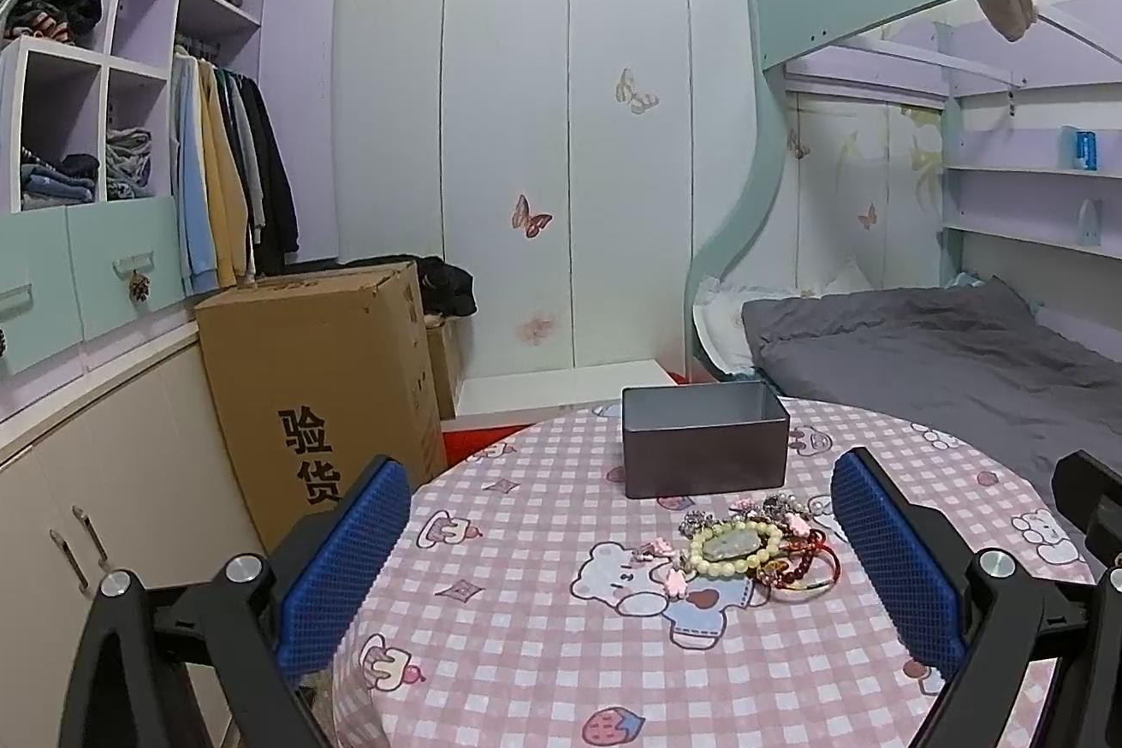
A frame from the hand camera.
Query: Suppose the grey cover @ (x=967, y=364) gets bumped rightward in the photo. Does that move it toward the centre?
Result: No.
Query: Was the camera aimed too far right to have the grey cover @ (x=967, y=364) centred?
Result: No.
